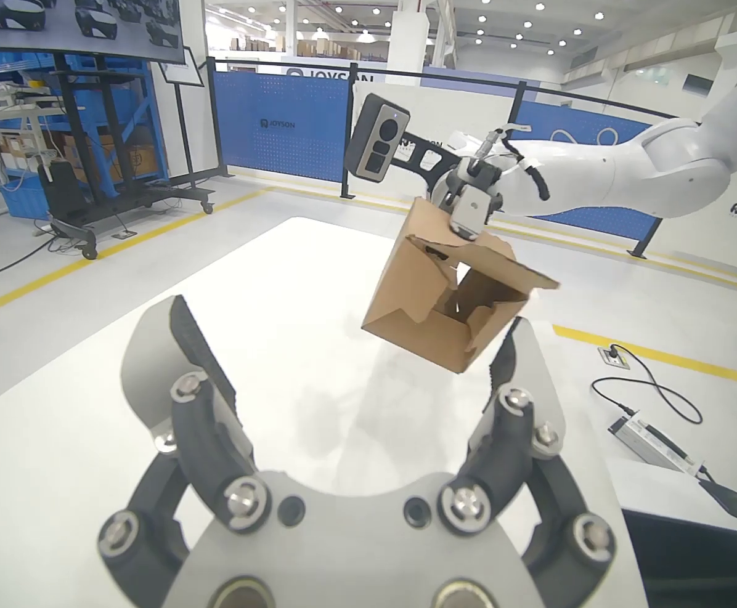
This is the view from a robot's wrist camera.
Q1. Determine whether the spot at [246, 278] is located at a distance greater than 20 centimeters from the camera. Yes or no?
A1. Yes

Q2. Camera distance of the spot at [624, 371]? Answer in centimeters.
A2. The spot at [624, 371] lies at roughly 136.8 centimeters from the camera.

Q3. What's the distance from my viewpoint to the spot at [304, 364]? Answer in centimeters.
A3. Relative to the camera, the spot at [304, 364] sits at a depth of 35.2 centimeters.

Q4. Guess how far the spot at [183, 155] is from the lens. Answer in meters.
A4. The spot at [183, 155] has a depth from the camera of 2.824 meters.

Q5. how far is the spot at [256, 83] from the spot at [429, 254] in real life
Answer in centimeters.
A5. The distance from the spot at [429, 254] to the spot at [256, 83] is 358.1 centimeters.

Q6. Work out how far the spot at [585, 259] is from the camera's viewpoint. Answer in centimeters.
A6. The depth of the spot at [585, 259] is 248.5 centimeters.

